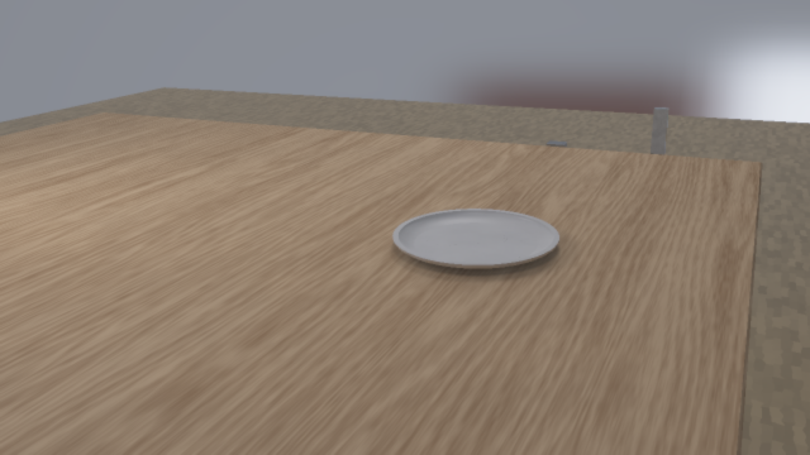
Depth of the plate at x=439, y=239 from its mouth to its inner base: 0.8 cm
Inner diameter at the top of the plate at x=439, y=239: 13.2 cm
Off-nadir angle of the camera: 71 degrees
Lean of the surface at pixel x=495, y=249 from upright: 90 degrees
